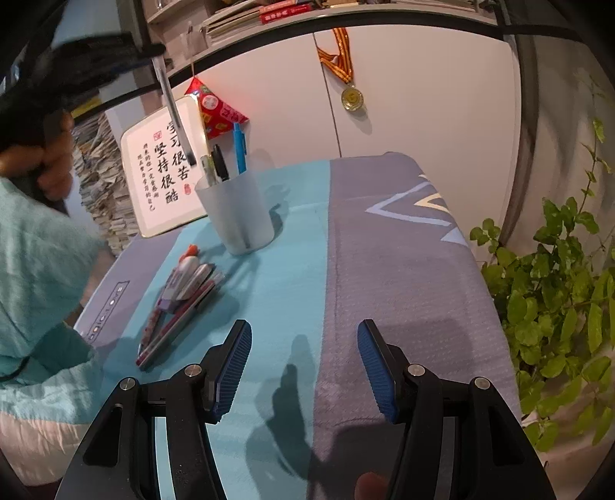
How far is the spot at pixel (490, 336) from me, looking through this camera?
approx. 136 mm
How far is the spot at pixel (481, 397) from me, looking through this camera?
approx. 54 mm
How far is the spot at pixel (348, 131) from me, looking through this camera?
approx. 541 mm
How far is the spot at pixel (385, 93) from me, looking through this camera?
approx. 441 mm
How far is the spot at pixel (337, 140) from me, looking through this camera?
approx. 566 mm
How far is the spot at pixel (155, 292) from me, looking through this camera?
approx. 271 mm
